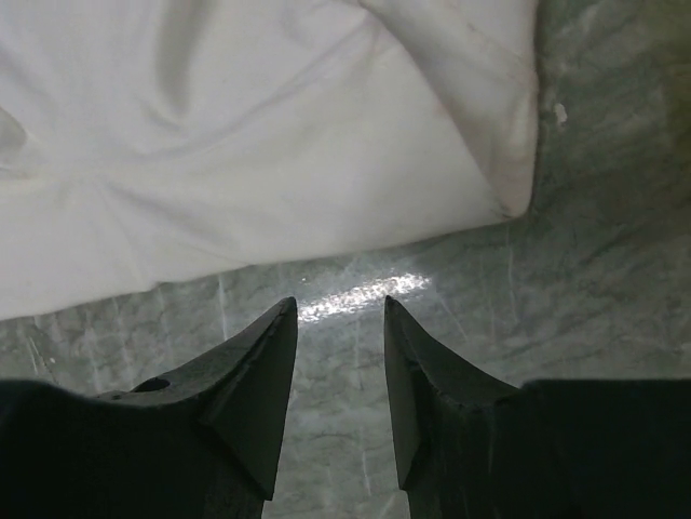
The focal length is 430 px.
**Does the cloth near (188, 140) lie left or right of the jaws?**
Left

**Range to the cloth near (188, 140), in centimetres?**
20.2 centimetres

